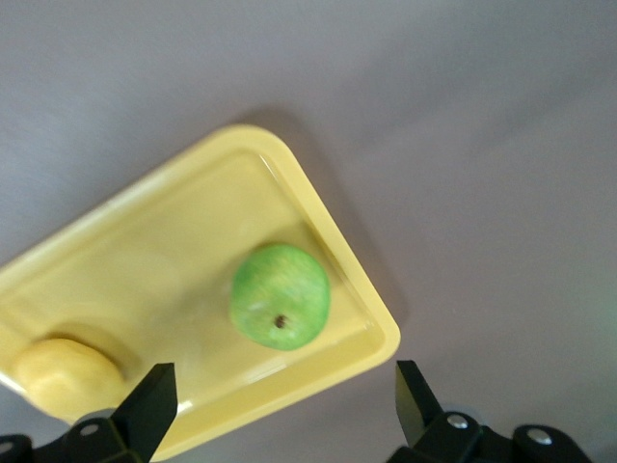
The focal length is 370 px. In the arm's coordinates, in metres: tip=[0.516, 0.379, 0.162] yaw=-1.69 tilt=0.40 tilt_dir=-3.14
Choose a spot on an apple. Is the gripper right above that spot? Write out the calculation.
Apple: pixel (280, 309)
Spot straight below the gripper: (284, 209)
Offset right in the picture ≈ -0.005 m
Offset up in the picture ≈ -0.048 m
Picture right, in the arm's axes = (cos(yaw), sin(yaw)) = (cos(-1.69), sin(-1.69)) = (-0.119, -0.993)
Picture up, in the arm's axes = (-sin(yaw), cos(yaw)) = (0.993, -0.119)
Move = offset right × picture right + offset up × picture up = -0.005 × (-0.119, -0.993) + (-0.048) × (0.993, -0.119) = (-0.047, 0.011) m
Target = tip + move = (0.516, 0.379) + (-0.047, 0.011) = (0.469, 0.390) m
Distance to move = √((-0.047)² + 0.011²) = 0.048 m
Lined up (within 0.02 m)? 0.048 ≥ 0.02, so no
